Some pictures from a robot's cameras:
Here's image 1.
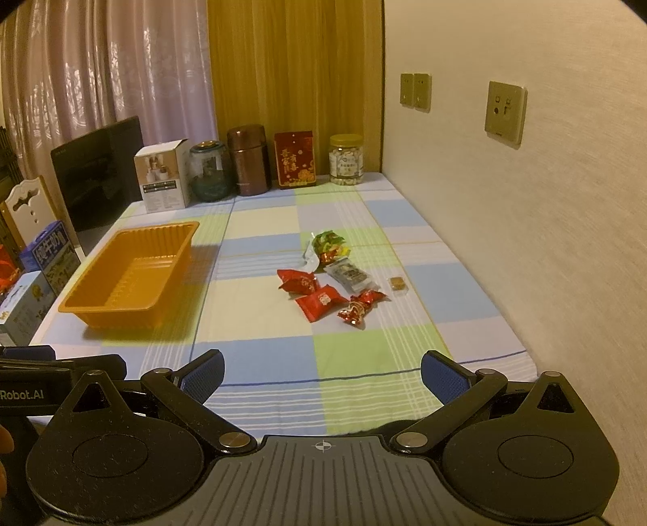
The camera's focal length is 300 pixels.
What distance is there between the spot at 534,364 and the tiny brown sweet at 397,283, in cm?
25.2
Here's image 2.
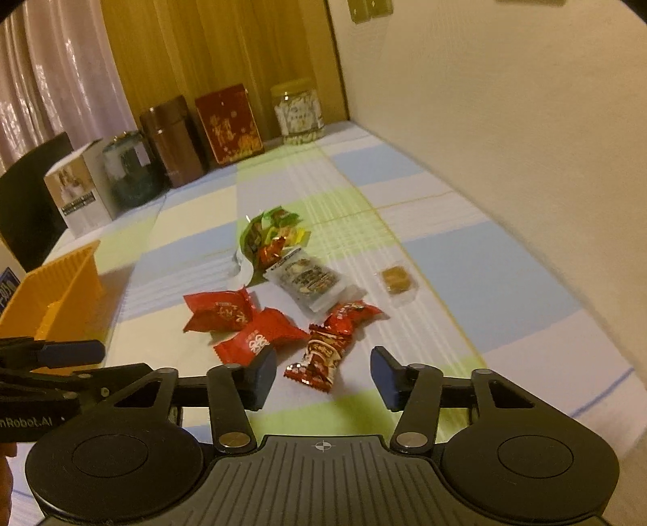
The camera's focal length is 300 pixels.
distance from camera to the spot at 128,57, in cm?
44.0
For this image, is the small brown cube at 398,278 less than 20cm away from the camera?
Nope.
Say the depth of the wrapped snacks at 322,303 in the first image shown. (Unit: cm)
43.7
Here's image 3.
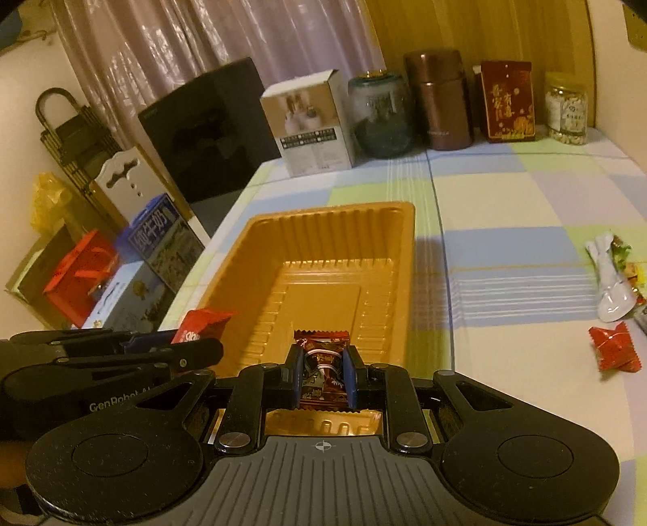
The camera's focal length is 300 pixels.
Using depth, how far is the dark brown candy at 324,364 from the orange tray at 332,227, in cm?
25.2
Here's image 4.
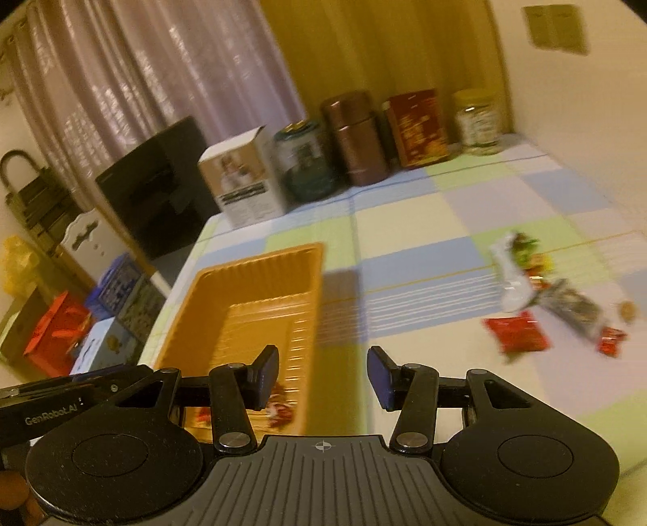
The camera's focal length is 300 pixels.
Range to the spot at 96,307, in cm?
74.0
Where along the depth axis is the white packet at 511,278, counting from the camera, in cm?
30.3
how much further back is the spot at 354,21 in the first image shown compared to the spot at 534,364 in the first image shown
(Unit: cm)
29.9
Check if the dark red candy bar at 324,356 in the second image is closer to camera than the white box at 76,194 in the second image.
Yep.
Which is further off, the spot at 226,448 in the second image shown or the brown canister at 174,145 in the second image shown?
brown canister at 174,145 in the second image shown
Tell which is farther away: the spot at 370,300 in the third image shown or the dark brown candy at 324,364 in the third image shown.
spot at 370,300 in the third image shown
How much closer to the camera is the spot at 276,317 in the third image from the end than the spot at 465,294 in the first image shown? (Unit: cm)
22.0
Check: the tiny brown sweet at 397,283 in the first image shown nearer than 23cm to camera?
Nope.
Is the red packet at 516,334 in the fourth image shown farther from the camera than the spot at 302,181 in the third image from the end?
Nope.
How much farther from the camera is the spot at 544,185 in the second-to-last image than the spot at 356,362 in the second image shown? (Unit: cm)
14.0
